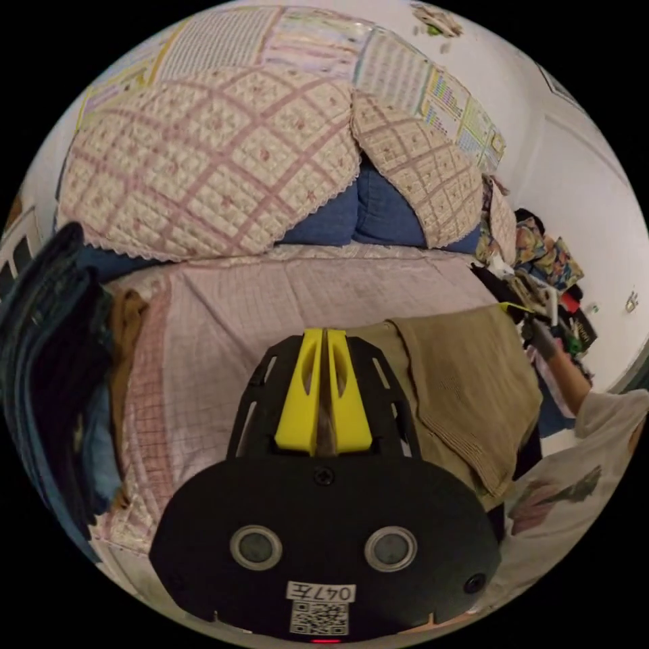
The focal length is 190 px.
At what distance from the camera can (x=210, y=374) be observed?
57.6 cm

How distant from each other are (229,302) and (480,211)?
3.10 metres

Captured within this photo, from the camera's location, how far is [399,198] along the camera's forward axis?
1243 millimetres

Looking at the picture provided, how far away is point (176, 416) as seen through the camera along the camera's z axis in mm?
460

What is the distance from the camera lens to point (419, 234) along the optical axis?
150.7 centimetres

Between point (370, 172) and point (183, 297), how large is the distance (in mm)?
1504

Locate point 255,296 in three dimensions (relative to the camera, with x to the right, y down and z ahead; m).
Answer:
(-0.328, -0.159, 0.839)

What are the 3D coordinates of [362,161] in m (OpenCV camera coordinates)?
(0.270, -1.285, 1.093)

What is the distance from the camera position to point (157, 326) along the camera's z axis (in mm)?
615

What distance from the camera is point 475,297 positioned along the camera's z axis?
140.3 cm

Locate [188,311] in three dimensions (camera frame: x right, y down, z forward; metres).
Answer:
(-0.603, -0.085, 0.703)

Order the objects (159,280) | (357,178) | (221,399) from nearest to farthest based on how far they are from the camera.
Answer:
(221,399), (159,280), (357,178)

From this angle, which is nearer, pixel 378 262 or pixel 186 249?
pixel 186 249

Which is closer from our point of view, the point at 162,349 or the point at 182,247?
the point at 162,349

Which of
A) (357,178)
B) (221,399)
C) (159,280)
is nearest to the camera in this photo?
(221,399)

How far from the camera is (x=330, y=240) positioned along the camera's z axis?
125.6 centimetres

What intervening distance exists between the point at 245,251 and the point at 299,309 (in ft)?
1.71

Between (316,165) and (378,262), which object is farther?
(378,262)

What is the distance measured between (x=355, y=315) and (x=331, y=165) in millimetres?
968

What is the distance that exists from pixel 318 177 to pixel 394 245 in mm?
953

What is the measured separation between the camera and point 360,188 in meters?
1.21

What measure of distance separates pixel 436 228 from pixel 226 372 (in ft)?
6.64

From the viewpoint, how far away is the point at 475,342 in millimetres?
977
